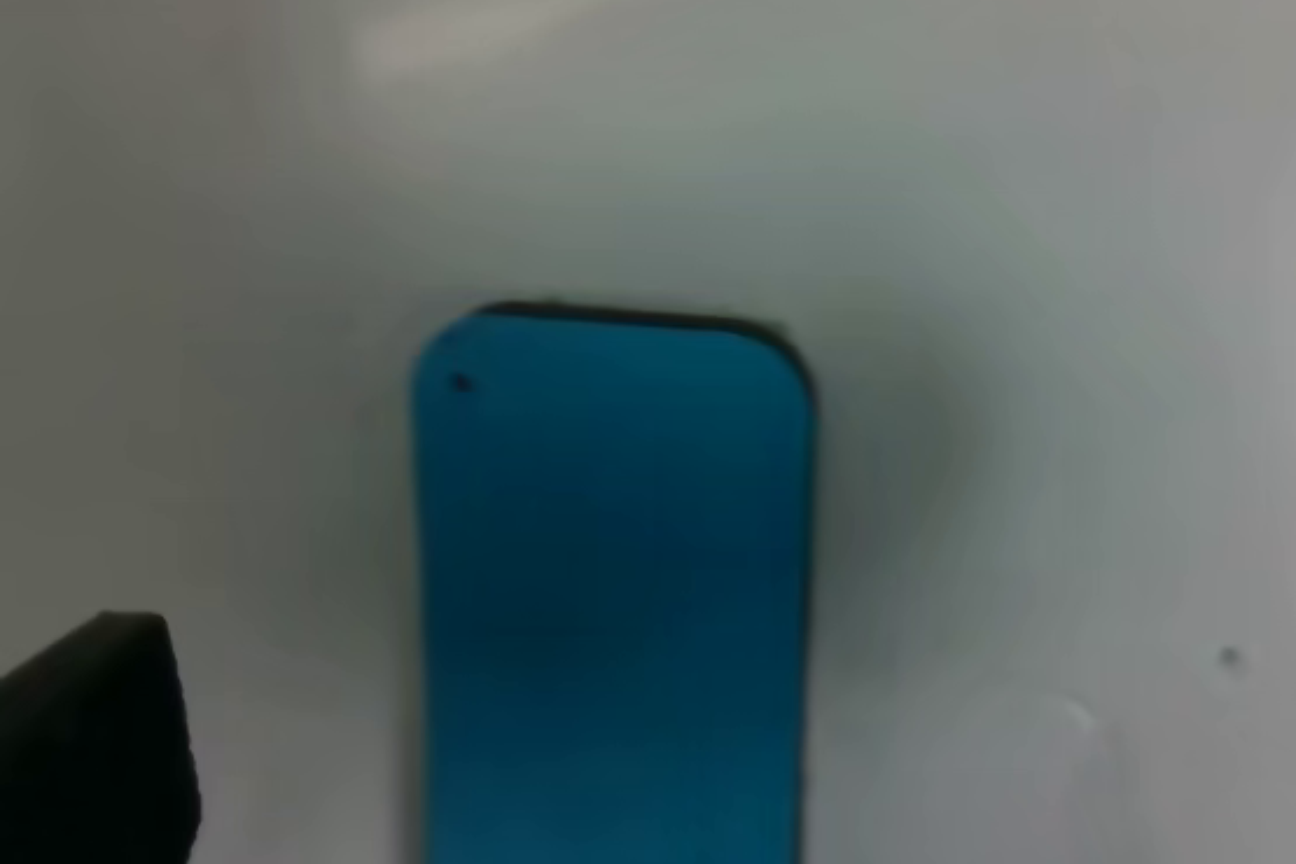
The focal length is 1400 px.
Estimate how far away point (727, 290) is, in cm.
18.7
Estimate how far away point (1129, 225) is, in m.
0.179
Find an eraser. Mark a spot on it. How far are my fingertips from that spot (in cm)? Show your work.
Where the fingertips would meet: at (796, 753), depth ≈ 12.0 cm
Eraser: at (612, 615), depth ≈ 18.7 cm
Forward = object depth − fingertip depth = 18.7 − 12.0 = 6.7 cm
Right of the fingertips ≈ -2.2 cm
Down from the fingertips ≈ -0.1 cm
Straight-line distance = √(forward² + right² + down²) = √(6.7² + (-2.2)² + (-0.1)²) = 7.1 cm
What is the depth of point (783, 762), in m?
0.186
